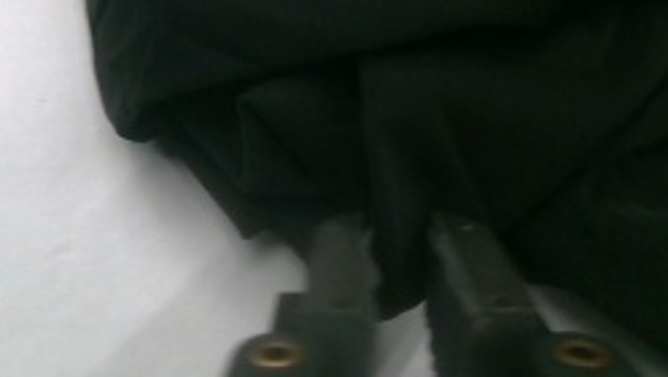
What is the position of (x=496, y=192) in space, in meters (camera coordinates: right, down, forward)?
(0.030, 0.001, 0.106)

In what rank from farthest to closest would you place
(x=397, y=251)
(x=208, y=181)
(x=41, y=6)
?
(x=41, y=6) → (x=208, y=181) → (x=397, y=251)

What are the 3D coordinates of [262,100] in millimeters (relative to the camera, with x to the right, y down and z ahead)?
(-12, -15, 101)

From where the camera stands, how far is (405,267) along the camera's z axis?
0.097 meters

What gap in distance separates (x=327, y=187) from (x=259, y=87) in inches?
0.82

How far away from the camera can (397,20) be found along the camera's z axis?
0.322 ft

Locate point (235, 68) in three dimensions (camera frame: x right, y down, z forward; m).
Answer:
(-0.017, -0.020, 0.101)

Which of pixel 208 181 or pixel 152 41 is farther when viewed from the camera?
pixel 208 181

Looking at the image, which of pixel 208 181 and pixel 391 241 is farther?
pixel 208 181

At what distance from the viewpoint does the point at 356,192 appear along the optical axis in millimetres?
107

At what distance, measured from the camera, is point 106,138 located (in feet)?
0.455

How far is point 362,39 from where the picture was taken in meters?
0.099

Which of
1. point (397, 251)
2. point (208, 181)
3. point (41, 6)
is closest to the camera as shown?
point (397, 251)

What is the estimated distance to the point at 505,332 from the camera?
0.068 m

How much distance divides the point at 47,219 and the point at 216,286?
3.9cm

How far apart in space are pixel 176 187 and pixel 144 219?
0.010 meters

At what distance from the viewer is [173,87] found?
0.102m

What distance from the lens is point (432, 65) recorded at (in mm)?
102

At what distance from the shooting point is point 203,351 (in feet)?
0.369

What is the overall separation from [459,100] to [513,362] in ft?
0.161

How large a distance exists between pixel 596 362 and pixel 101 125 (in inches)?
4.70

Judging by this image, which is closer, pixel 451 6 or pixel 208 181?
pixel 451 6

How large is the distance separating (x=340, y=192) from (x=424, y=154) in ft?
0.055
